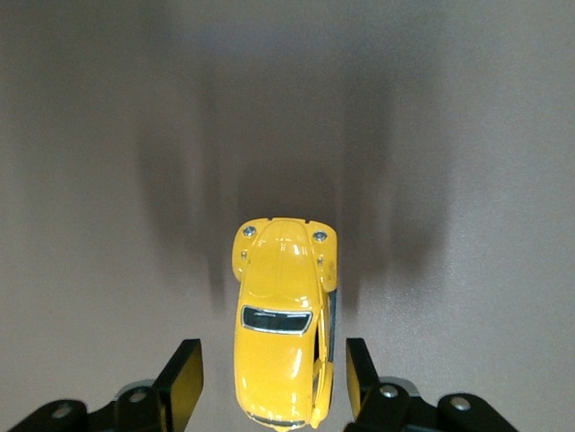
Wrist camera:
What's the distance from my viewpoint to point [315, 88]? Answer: From where the picture was taken, point [315, 88] is about 0.162 metres away.
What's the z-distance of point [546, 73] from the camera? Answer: Along the camera's viewing axis, point [546, 73] is 0.143 metres out.
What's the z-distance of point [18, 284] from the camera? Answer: Relative to the camera, point [18, 284] sits at a depth of 0.219 metres.
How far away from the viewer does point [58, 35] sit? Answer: Point [58, 35] sits 0.186 metres from the camera.
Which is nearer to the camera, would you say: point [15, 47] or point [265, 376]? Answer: Checking point [15, 47] against point [265, 376], the one with less depth is point [265, 376].
